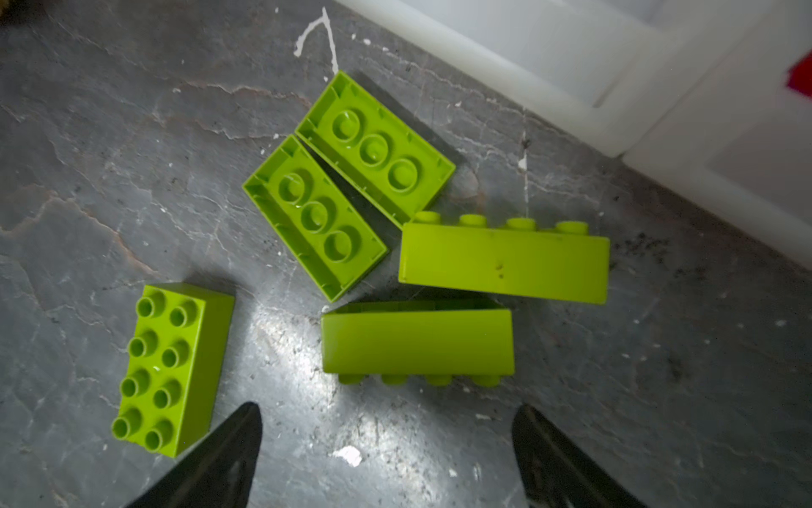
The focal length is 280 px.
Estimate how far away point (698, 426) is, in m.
0.108
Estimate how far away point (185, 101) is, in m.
0.148
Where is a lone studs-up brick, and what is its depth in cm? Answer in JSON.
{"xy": [174, 369], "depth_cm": 12.1}
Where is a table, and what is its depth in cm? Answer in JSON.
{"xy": [88, 132], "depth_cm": 15.7}
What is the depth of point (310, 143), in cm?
12.1
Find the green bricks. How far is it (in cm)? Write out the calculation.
Location: (418, 341)
Endpoints: (322, 336), (513, 339)
Size in pixels = √((513 − 322)² + (339 − 336)²) = 191 px
Physical size ≈ 6.3 cm
Distance from the camera = focal length × physical size / size in pixels = 280 × 6.3 / 191 = 9.2 cm
